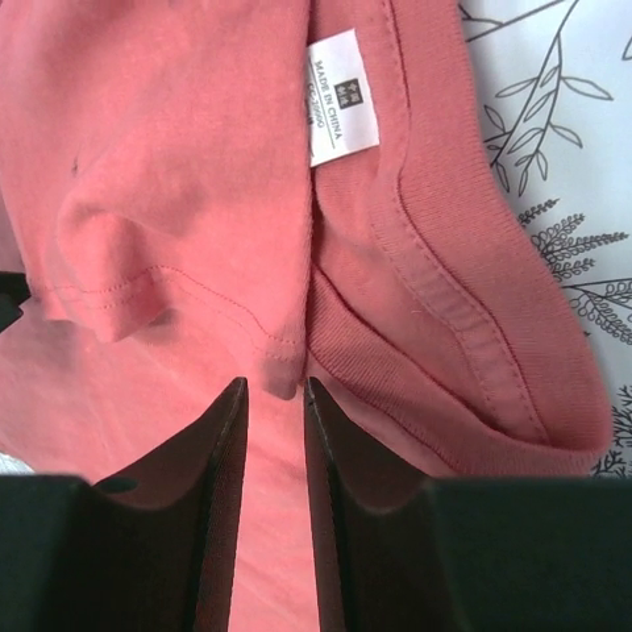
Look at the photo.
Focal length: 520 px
<question>For someone standing behind the camera and looking the same way, is the pink cloth at [111, 150] to their right or left?</question>
<answer>Left</answer>
<question>Would the part of the pink cloth at [111, 150] be in the half of this photo touching the neighbouring image if the neighbour went on the right?</question>
<answer>No</answer>
